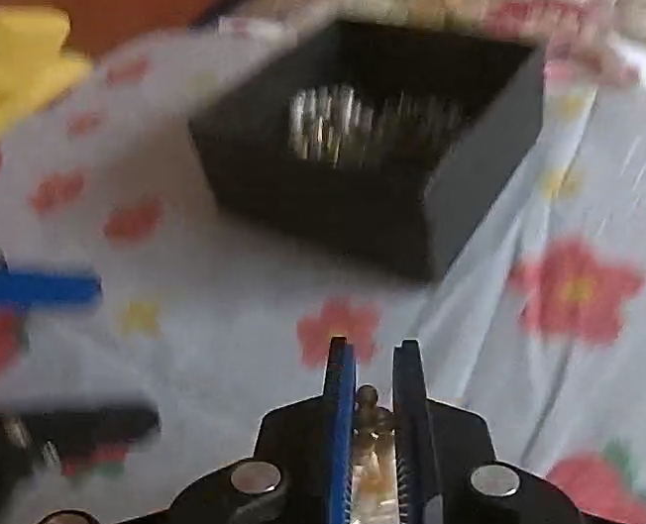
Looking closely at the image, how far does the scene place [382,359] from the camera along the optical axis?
8.97 inches

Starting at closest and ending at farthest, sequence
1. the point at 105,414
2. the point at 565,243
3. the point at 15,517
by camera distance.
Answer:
the point at 105,414, the point at 15,517, the point at 565,243

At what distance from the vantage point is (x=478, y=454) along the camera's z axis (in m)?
0.090

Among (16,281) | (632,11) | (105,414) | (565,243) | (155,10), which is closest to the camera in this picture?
(105,414)

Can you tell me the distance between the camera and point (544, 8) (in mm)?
1004

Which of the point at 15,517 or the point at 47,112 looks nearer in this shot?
the point at 15,517

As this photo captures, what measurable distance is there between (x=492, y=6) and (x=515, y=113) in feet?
2.962

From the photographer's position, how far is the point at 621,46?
82.9cm

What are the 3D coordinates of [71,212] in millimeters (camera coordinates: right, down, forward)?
(-148, -27, 337)

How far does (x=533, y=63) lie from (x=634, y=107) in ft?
0.315

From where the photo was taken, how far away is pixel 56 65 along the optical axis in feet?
2.311

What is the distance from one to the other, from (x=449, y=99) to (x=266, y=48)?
18.6cm

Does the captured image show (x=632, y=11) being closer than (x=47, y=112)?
No

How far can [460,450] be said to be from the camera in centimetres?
9.1

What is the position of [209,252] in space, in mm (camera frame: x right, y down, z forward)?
(-54, -4, 289)

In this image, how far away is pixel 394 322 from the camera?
239 millimetres

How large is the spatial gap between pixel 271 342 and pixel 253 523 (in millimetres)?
167

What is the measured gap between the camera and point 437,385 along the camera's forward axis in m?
0.215

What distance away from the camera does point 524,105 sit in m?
0.264

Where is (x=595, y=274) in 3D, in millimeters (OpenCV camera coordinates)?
(112, 7, 234)

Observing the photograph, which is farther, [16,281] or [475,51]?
[475,51]

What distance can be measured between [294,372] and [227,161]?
101mm

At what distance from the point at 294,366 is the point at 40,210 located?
207 mm
